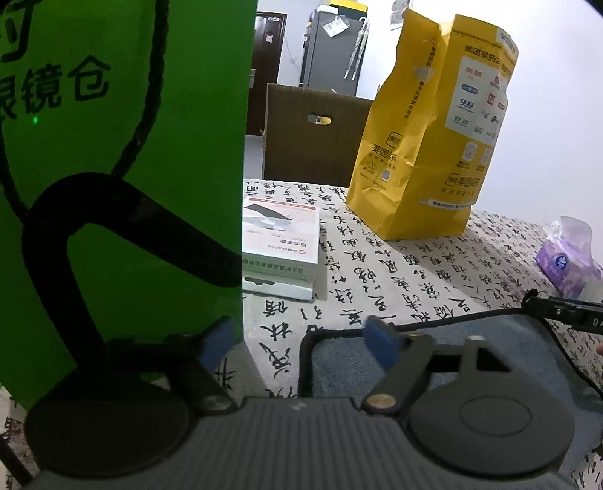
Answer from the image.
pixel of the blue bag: not in frame
